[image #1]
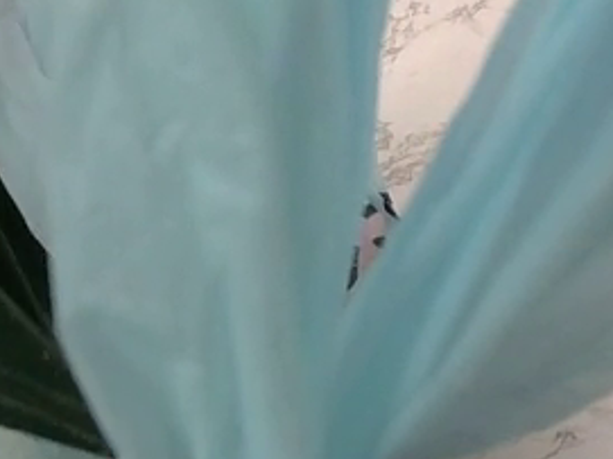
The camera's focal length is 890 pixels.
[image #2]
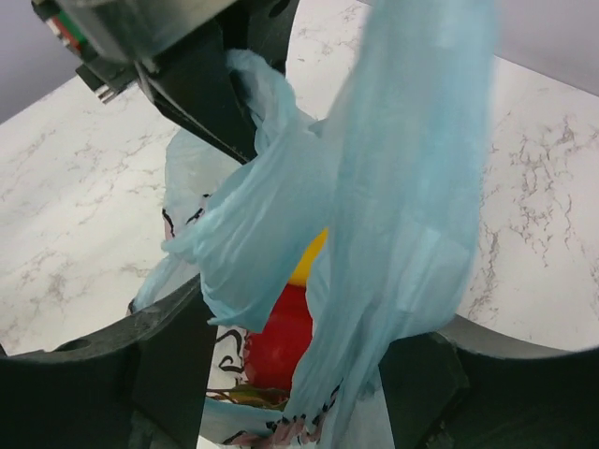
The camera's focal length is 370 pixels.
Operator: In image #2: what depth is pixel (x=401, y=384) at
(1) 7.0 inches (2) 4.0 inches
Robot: 2
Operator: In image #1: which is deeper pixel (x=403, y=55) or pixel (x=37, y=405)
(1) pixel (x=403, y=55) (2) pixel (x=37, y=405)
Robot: 1
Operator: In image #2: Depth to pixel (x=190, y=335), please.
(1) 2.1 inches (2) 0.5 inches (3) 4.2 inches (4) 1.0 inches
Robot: 3
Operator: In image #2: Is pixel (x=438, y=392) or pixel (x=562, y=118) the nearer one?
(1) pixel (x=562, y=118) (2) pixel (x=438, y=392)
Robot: 2
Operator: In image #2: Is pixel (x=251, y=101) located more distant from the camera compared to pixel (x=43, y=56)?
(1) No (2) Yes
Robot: 1
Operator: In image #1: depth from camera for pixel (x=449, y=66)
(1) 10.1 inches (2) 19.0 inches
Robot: 2
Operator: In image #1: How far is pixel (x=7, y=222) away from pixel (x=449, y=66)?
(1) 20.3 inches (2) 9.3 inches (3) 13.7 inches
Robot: 3
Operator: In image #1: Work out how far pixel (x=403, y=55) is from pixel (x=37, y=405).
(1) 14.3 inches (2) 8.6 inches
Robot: 1
